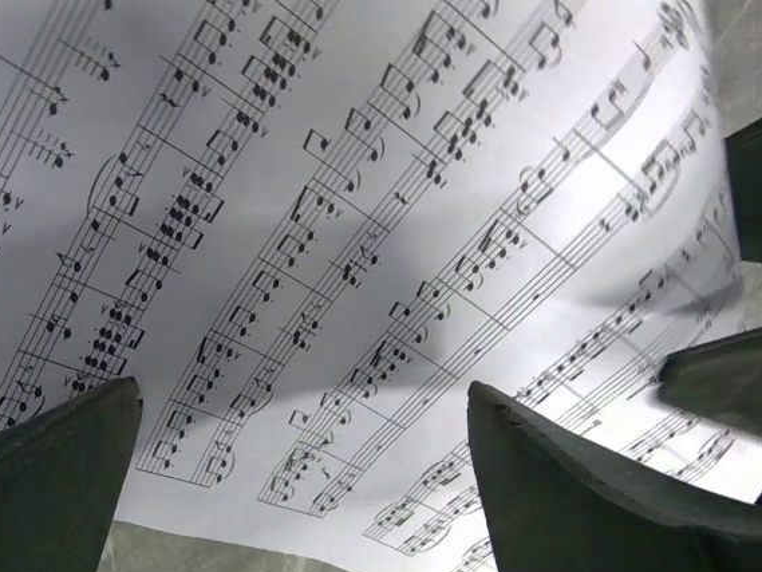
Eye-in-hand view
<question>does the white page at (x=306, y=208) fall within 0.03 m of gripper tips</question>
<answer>No.</answer>
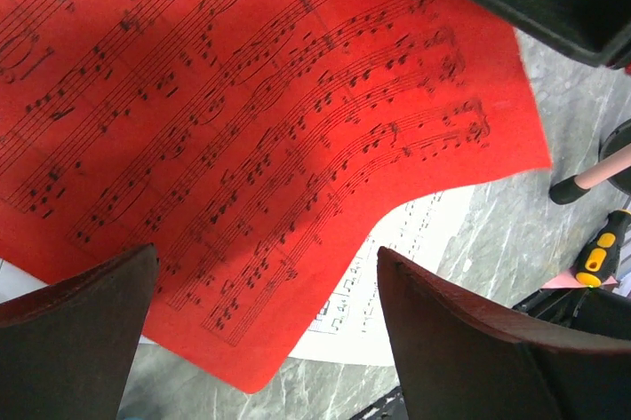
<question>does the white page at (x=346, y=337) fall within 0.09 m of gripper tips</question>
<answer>No.</answer>
